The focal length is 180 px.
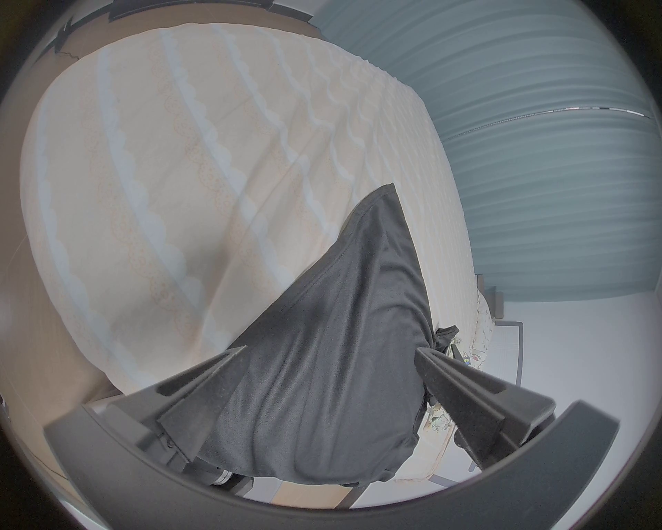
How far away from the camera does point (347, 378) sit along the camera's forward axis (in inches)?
7.84

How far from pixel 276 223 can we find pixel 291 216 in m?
0.02

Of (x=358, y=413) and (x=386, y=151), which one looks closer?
(x=358, y=413)

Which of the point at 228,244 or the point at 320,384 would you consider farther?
the point at 320,384

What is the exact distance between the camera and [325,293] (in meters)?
0.19

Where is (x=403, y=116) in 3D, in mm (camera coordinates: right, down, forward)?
(236, -475, 444)

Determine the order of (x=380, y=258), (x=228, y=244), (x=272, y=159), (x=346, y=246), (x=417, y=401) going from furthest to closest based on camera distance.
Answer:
1. (x=417, y=401)
2. (x=380, y=258)
3. (x=346, y=246)
4. (x=272, y=159)
5. (x=228, y=244)

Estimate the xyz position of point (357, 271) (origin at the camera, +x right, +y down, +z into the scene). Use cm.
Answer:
(3.4, 0.7, 22.1)

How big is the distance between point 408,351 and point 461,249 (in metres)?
0.73

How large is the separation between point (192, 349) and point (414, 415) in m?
0.55

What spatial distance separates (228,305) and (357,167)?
245 millimetres

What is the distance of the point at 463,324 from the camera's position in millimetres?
781

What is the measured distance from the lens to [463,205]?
1266 mm

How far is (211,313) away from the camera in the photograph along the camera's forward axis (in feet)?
0.39

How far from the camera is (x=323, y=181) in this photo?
0.20 metres

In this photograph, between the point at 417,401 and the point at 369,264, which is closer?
the point at 369,264

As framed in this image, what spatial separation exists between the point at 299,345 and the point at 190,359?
0.313ft

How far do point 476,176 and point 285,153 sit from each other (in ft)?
5.26

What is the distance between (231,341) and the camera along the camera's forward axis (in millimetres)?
127

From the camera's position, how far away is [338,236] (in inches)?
8.19

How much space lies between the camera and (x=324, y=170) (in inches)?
8.05

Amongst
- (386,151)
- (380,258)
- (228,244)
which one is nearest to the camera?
(228,244)

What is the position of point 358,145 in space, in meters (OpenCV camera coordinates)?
(0.046, -0.193, 0.255)
